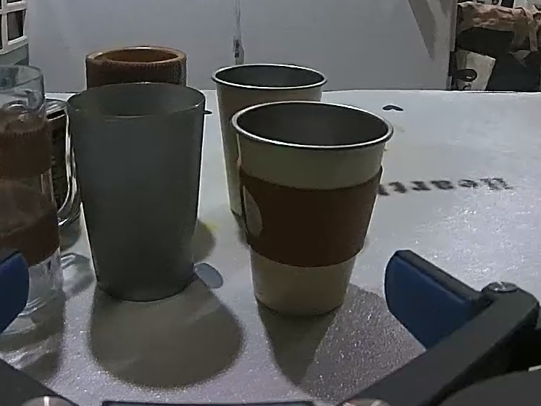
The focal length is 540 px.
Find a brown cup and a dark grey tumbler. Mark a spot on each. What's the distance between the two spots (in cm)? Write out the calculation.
Brown cup: at (137, 65), depth ≈ 34.9 cm
Dark grey tumbler: at (140, 188), depth ≈ 27.3 cm
Offset in the image plane ≈ 7.2 cm
Depth offset = 34.9 − 27.3 = 7.6 cm
Straight-line distance = √(offset in the image plane² + depth offset²) = √(7.2² + 7.6²) = 10.5 cm
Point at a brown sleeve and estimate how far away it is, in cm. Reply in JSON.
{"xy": [308, 206], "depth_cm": 25.4}
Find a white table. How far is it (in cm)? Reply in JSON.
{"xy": [533, 180], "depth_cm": 44.2}
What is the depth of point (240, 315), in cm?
28.5
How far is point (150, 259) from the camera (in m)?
0.289
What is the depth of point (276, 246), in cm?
27.0
